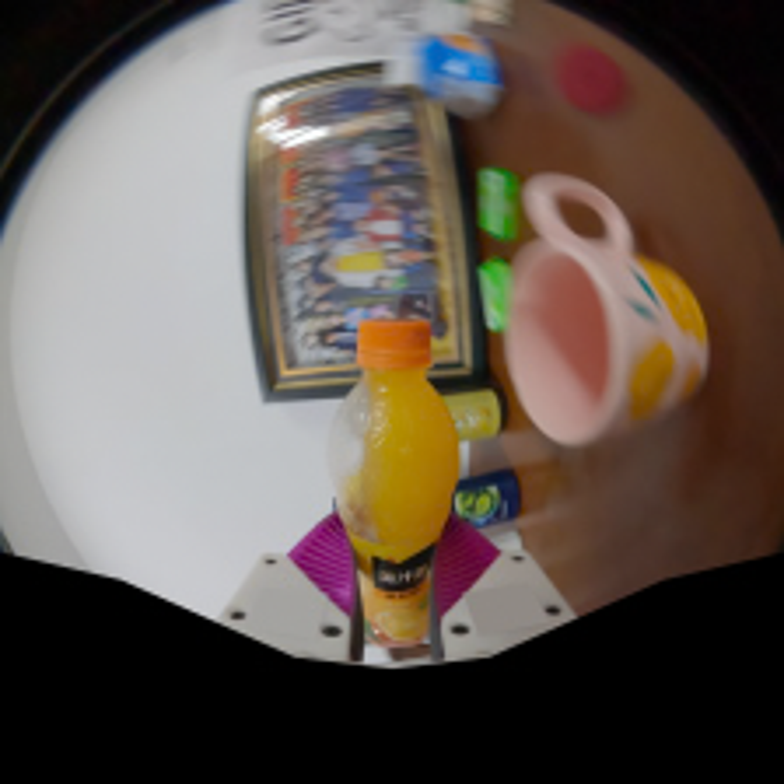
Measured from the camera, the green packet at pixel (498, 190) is 0.265m away.
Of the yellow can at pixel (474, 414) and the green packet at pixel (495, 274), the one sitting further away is the yellow can.
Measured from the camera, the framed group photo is 0.385m away.
